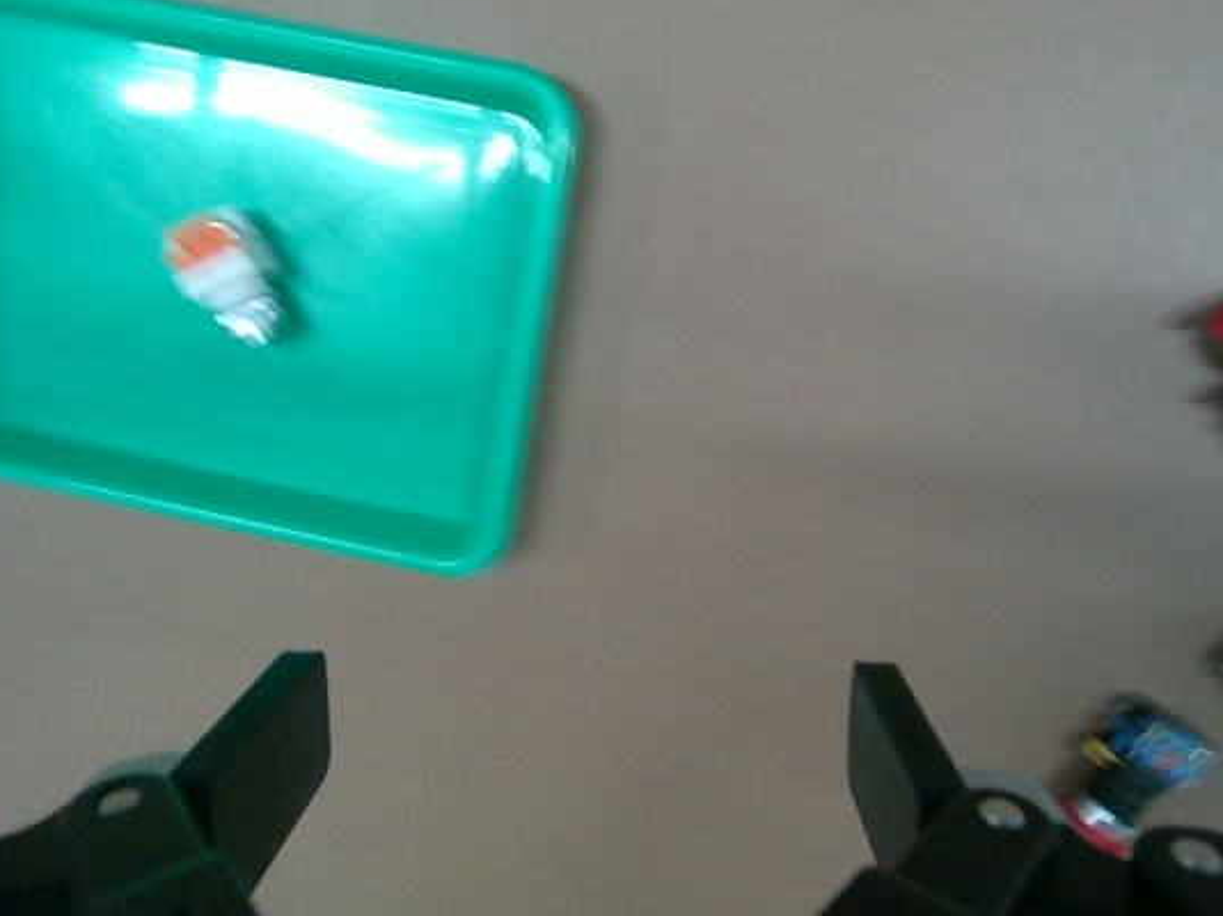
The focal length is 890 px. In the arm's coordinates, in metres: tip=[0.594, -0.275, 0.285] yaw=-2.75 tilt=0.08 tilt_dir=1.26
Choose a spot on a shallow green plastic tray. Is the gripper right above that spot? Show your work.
Shallow green plastic tray: at (81, 115)
Where the gripper would land: (658, 410)
Gap right in the picture ~ -0.288 m
Gap up in the picture ~ 0.152 m
Picture right, in the arm's axes = (cos(yaw), sin(yaw)) = (cos(-2.75), sin(-2.75)) = (-0.924, -0.382)
Picture up, in the arm's axes = (-sin(yaw), cos(yaw)) = (0.382, -0.924)
Move = gap right * picture right + gap up * picture up = -0.288 * (-0.924, -0.382) + 0.152 * (0.382, -0.924) = (0.324, -0.030) m
Goal = tip + move = (0.594, -0.275) + (0.324, -0.030) = (0.918, -0.305) m
Distance to move = sqrt(0.324**2 + (-0.030)**2) = 0.325 m
Lined up (within 0.02 m)? 0.325 >= 0.02, so no
